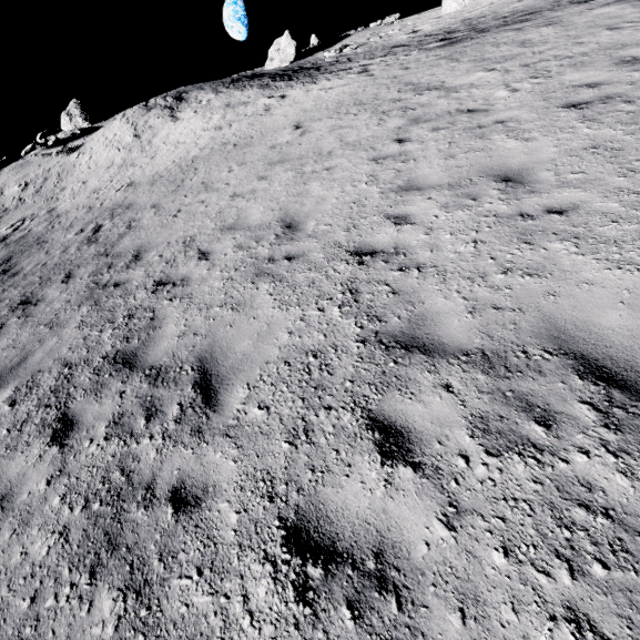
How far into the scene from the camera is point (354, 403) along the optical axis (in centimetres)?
360

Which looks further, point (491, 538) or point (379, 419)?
point (379, 419)

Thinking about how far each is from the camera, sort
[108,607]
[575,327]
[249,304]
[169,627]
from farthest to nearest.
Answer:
[249,304]
[575,327]
[108,607]
[169,627]

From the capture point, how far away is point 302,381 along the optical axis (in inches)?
159

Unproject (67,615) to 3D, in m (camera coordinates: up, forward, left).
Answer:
(-2.32, 2.86, 1.99)

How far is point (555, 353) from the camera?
3.36m

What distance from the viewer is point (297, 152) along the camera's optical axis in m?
11.3

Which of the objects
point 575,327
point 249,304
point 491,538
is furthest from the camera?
point 249,304

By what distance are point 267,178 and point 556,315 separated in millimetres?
8799

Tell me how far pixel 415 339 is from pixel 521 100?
7.94 metres

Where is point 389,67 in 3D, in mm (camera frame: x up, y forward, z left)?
(12427, 17055, -3435)

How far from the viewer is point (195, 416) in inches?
161

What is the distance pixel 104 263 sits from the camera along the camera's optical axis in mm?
9044

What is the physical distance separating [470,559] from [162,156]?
824 inches

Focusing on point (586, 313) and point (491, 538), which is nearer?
point (491, 538)

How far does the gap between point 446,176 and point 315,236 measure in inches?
110

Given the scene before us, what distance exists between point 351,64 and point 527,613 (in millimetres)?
26388

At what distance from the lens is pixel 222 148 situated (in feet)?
51.0

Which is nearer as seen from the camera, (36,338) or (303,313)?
(303,313)

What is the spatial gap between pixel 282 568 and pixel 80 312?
263 inches

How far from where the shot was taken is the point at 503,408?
10.2 feet

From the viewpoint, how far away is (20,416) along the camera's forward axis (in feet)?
16.4

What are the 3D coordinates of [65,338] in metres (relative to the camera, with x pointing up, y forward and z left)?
(-0.33, 6.42, 4.58)
